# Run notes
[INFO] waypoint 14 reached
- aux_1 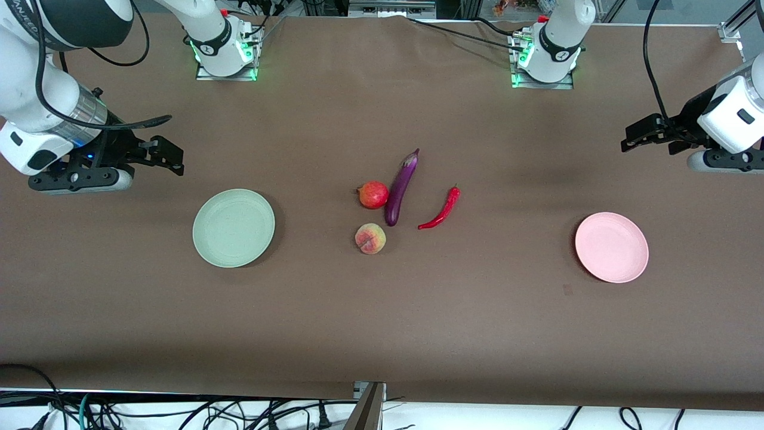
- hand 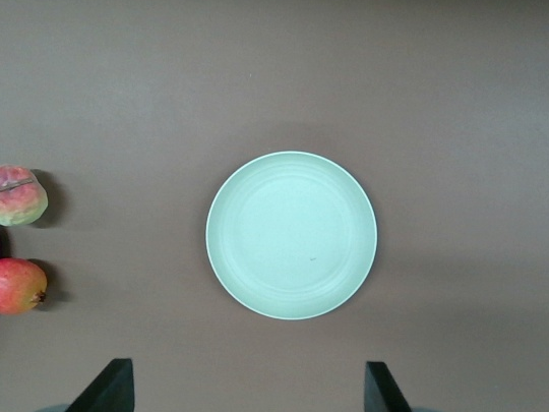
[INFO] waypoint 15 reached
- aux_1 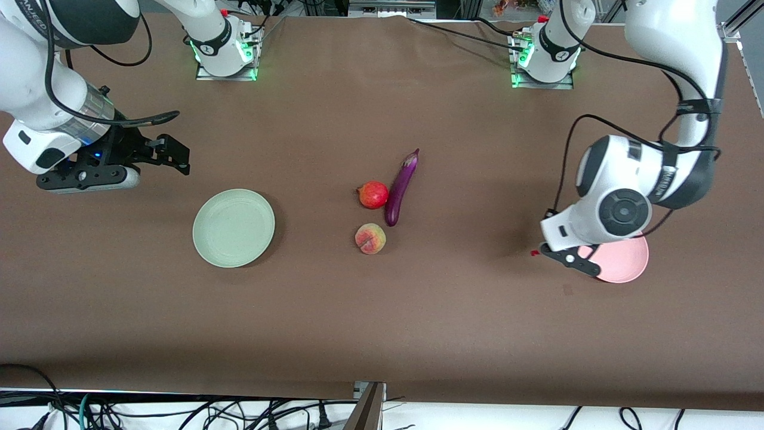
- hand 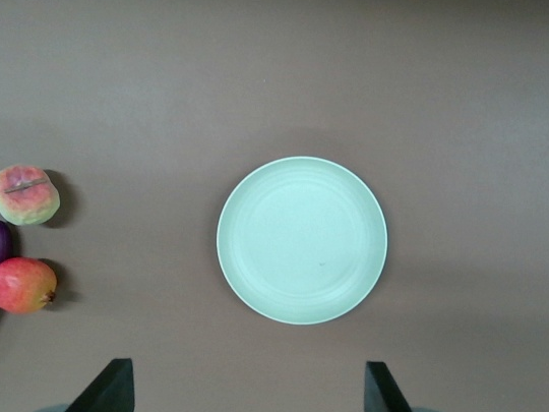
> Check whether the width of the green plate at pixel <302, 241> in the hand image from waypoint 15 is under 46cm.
yes
